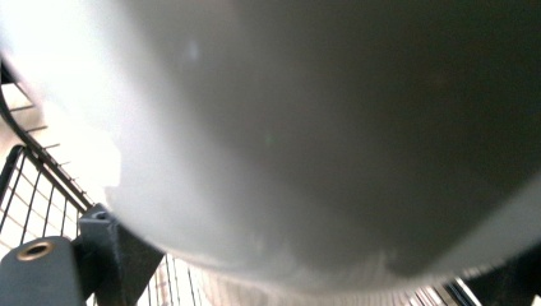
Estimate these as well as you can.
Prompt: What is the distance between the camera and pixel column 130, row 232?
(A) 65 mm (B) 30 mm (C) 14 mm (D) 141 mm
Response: (A) 65 mm

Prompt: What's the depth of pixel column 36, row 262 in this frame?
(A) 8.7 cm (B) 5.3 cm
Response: (B) 5.3 cm

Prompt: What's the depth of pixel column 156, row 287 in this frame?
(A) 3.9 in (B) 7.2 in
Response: (B) 7.2 in

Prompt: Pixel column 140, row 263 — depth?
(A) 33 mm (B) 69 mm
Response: (B) 69 mm

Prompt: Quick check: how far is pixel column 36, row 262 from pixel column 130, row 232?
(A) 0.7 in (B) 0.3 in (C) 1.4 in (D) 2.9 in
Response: (A) 0.7 in

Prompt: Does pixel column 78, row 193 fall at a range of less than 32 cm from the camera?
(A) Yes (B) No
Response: (A) Yes

